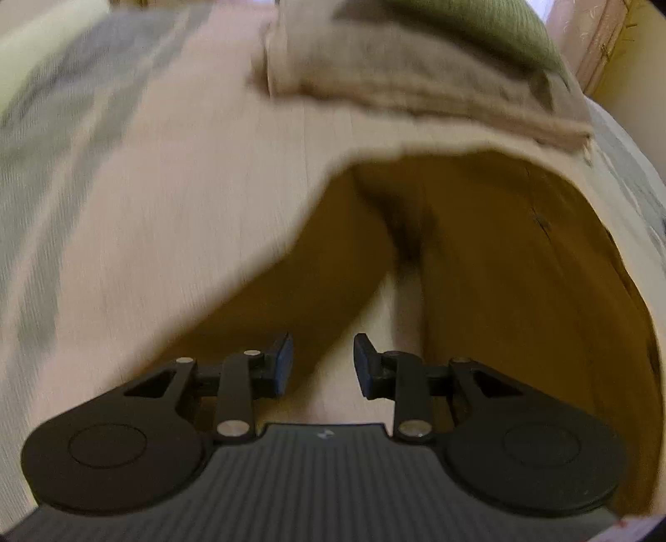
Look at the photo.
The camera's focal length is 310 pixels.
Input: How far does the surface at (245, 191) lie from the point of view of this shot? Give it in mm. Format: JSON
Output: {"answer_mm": 281}
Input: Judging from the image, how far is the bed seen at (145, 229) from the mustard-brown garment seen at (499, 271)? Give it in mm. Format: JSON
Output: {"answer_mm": 326}
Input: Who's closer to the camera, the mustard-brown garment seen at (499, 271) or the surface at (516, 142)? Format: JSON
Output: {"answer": "mustard-brown garment seen at (499, 271)"}
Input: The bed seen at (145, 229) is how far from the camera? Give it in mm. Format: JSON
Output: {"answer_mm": 244}
